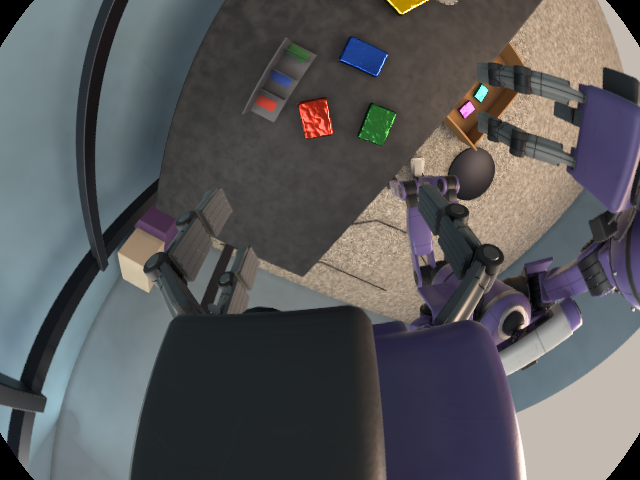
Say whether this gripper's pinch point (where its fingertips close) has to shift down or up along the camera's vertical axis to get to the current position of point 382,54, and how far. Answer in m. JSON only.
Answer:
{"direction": "up", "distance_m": 0.443}

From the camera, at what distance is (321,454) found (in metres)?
0.01

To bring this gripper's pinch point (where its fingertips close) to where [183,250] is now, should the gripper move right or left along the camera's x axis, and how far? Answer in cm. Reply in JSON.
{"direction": "left", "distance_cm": 7.2}

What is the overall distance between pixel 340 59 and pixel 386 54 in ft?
0.39

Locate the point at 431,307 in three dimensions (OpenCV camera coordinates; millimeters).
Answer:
(258, 156, 462)

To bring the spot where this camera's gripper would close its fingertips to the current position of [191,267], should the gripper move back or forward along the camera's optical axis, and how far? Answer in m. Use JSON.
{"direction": "back", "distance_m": 0.051}

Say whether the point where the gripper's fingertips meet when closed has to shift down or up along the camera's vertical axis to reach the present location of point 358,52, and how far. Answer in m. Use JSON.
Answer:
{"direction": "up", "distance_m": 0.442}

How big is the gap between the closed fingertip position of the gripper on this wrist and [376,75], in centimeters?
51.6

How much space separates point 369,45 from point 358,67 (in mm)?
69

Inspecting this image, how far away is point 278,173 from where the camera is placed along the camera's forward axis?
67.0 centimetres

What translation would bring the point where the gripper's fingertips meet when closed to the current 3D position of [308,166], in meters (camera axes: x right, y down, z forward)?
(-0.039, -0.203, 0.502)

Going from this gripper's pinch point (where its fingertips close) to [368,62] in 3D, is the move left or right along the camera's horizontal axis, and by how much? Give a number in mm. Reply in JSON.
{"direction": "right", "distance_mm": 116}

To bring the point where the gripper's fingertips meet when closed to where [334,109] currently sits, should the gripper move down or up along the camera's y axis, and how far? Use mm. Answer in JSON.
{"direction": "up", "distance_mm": 335}

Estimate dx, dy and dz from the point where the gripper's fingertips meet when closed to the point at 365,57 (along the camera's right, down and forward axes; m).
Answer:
(0.108, -0.432, 0.268)

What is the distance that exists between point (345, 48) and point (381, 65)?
100 mm

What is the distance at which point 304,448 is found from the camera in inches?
0.55

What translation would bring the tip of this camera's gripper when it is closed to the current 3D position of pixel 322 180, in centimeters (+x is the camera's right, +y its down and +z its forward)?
(0.3, -16.7, 53.2)

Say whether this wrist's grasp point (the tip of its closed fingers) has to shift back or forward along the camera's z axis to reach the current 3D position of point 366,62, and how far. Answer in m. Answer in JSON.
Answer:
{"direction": "forward", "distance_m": 0.277}

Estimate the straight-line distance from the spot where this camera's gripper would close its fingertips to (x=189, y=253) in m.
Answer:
0.09

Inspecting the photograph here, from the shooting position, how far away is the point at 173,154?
607mm
